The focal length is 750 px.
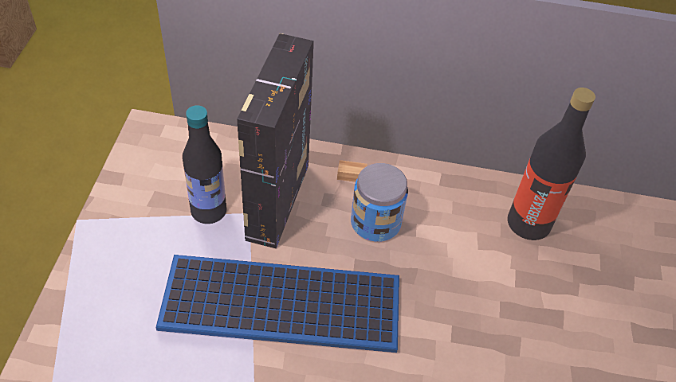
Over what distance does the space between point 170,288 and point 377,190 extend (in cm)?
35.1

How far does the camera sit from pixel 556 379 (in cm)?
110.8

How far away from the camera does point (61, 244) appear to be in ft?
6.400

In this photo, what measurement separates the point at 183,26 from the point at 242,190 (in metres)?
0.527

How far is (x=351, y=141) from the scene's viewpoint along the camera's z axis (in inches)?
65.97

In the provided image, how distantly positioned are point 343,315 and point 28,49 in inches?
68.22

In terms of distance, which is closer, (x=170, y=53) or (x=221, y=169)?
(x=221, y=169)

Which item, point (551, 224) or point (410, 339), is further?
point (551, 224)

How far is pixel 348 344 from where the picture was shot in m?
1.109

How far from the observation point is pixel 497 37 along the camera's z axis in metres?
1.391

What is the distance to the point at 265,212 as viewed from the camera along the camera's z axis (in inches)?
45.39

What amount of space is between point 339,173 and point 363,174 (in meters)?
0.125

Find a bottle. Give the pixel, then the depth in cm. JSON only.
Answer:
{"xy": [203, 169], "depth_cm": 113.9}

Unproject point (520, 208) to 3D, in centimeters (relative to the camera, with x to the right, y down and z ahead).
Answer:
(29.8, 2.8, 122.6)

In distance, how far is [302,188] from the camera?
130.5 cm

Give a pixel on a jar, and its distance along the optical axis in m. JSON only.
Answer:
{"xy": [379, 202], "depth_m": 1.161}

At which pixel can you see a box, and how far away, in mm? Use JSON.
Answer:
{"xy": [276, 138], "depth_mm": 1023}

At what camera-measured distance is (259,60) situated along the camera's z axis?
1536 mm

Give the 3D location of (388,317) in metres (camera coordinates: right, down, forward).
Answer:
(0.076, 0.192, 1.136)

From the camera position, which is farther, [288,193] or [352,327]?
[288,193]
